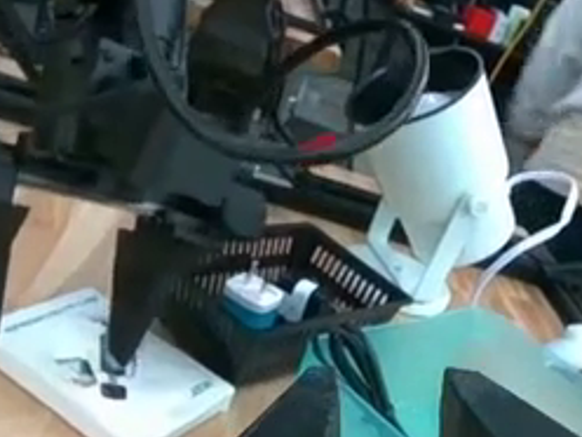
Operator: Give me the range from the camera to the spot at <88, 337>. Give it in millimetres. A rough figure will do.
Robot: 433
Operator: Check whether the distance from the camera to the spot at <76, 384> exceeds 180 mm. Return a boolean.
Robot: true
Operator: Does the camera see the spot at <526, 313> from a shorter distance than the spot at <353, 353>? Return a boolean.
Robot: false
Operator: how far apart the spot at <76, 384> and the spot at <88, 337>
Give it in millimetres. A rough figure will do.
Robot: 43
